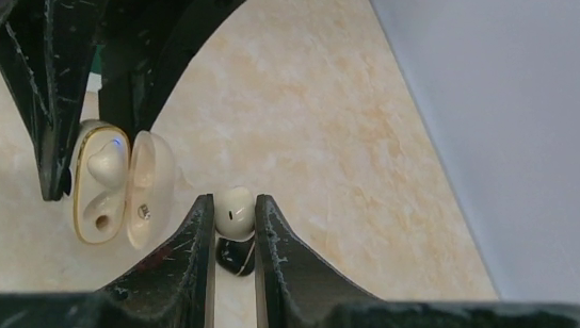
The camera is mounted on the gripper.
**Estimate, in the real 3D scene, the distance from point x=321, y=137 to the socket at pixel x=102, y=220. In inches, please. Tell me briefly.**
roughly 16.2 in

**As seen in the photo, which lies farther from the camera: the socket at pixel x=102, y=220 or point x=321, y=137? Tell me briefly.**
That's point x=321, y=137.

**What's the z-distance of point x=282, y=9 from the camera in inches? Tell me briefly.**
I'd estimate 24.9 in.

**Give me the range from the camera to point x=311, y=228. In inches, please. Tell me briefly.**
Estimated at 20.7 in.

